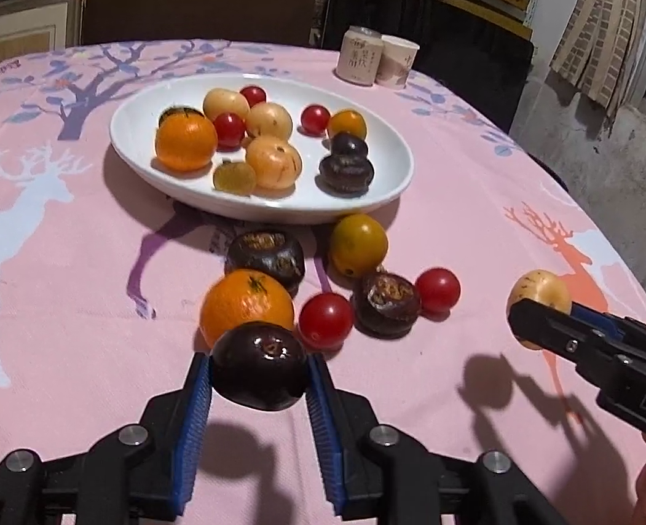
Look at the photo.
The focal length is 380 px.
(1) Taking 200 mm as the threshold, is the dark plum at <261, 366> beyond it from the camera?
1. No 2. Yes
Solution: 1. No
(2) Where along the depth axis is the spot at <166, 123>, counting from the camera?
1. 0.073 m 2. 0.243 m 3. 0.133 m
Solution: 2. 0.243 m
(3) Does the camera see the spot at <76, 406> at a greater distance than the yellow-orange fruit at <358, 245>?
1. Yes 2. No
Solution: 2. No
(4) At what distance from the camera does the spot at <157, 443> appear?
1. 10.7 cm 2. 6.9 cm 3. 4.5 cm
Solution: 2. 6.9 cm
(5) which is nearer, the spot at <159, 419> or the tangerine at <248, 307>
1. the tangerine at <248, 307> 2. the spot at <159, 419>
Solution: 2. the spot at <159, 419>
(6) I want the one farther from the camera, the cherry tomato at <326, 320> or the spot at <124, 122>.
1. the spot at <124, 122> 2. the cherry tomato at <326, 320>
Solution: 1. the spot at <124, 122>
